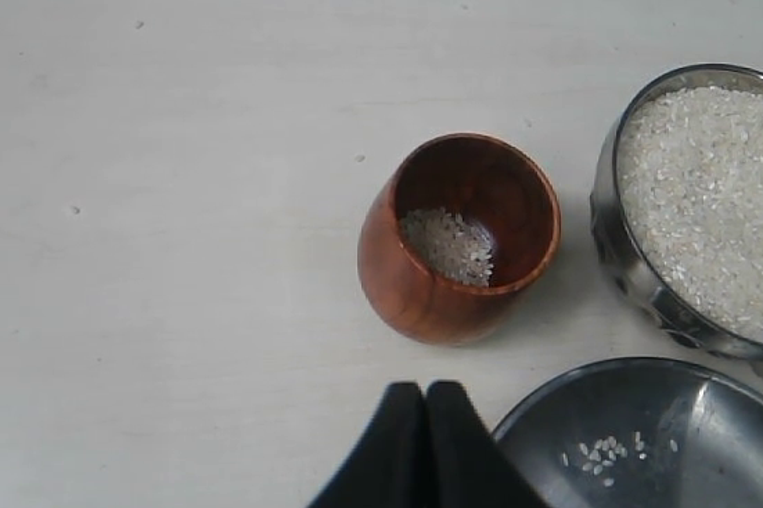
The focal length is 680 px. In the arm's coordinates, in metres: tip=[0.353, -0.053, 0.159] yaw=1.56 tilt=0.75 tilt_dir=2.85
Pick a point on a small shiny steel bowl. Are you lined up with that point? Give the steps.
Small shiny steel bowl: pixel (690, 328)
Where the gripper would land if it went straight down: (312, 473)
Gap right in the picture ~ 0.141 m
Gap up in the picture ~ 0.056 m
Picture right, in the arm's axes = (cos(yaw), sin(yaw)) = (cos(1.56), sin(1.56)) = (0.011, 1.000)
Picture up, in the arm's axes = (-sin(yaw), cos(yaw)) = (-1.000, 0.011)
Move = gap right * picture right + gap up * picture up = 0.141 * (0.011, 1.000) + 0.056 * (-1.000, 0.011) = (-0.054, 0.142) m
New position = tip + move = (0.353, -0.053) + (-0.054, 0.142) = (0.299, 0.089) m
Length of the move = sqrt((-0.054)**2 + 0.142**2) = 0.152 m
Lined up (within 0.02 m)? 0.152 >= 0.02, so no
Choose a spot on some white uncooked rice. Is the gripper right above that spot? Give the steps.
White uncooked rice: pixel (740, 208)
Where the gripper would land if it went straight down: (312, 473)
Gap right in the picture ~ 0.175 m
Gap up in the picture ~ 0.112 m
Picture right, in the arm's axes = (cos(yaw), sin(yaw)) = (cos(1.56), sin(1.56)) = (0.011, 1.000)
Picture up, in the arm's axes = (-sin(yaw), cos(yaw)) = (-1.000, 0.011)
Move = gap right * picture right + gap up * picture up = 0.175 * (0.011, 1.000) + 0.112 * (-1.000, 0.011) = (-0.110, 0.176) m
New position = tip + move = (0.353, -0.053) + (-0.110, 0.176) = (0.243, 0.123) m
Length of the move = sqrt((-0.110)**2 + 0.176**2) = 0.208 m
Lined up (within 0.02 m)? 0.208 >= 0.02, so no
